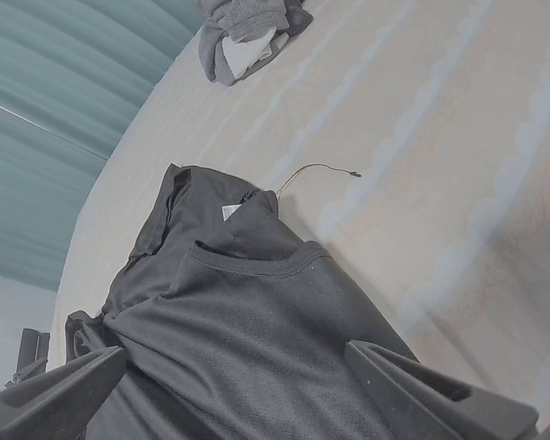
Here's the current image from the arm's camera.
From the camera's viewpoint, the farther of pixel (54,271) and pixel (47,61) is pixel (54,271).
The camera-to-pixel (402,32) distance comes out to 18 centimeters.
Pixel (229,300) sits 18 centimeters from the camera.
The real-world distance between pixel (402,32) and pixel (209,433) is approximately 37 centimeters.
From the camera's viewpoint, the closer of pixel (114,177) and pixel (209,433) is pixel (209,433).
